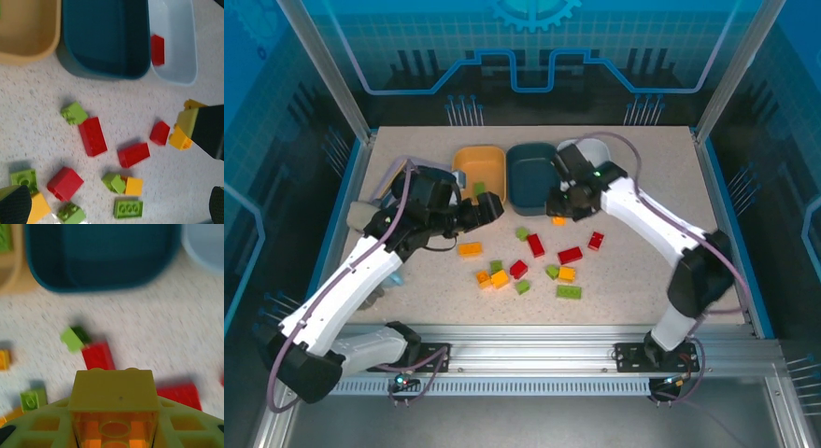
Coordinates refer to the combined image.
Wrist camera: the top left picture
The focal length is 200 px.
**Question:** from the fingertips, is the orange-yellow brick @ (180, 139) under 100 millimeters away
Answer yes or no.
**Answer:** No.

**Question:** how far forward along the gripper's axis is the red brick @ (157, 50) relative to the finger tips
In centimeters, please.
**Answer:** 40.9 centimeters.

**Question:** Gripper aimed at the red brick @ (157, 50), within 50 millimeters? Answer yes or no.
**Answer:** No.

